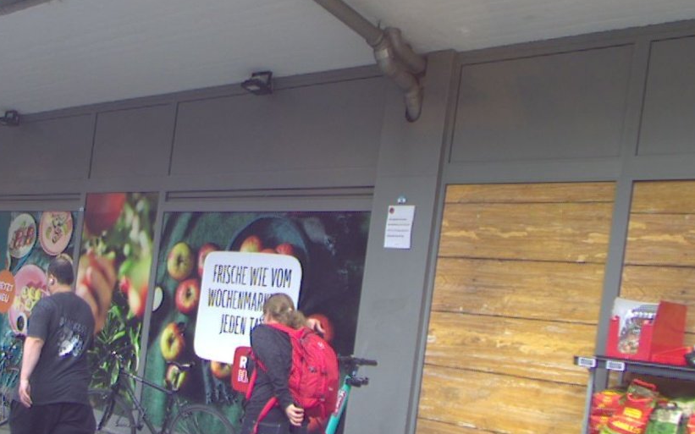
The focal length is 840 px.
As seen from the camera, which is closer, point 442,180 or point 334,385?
point 334,385

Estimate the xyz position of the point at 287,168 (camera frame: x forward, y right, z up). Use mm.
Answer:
(7029, -514, 383)

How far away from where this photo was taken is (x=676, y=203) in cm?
537

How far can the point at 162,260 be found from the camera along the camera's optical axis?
303 inches

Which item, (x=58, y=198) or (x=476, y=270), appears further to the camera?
(x=58, y=198)

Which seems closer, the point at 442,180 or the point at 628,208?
the point at 628,208

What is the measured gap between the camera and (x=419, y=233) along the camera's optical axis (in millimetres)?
6118

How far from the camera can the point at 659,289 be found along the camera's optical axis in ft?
17.5

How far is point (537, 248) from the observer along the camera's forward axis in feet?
18.9

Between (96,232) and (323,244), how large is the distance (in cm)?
295

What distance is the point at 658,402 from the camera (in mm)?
4597

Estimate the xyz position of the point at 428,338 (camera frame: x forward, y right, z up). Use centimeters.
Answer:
(603, 56, -83)

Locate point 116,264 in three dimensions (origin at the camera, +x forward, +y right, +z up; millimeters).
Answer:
(8108, -2294, -427)

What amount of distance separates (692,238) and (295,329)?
7.80 ft

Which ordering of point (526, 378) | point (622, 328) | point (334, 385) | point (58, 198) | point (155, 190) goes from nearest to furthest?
point (334, 385), point (622, 328), point (526, 378), point (155, 190), point (58, 198)

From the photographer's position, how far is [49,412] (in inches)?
198

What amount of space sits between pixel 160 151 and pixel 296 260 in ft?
6.61

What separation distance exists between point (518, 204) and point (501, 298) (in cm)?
60

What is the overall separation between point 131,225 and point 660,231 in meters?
4.75

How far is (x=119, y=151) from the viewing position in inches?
328

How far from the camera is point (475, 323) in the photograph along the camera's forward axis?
589 centimetres

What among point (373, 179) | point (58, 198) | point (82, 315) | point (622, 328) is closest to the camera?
point (622, 328)

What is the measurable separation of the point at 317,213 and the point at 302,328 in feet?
7.29
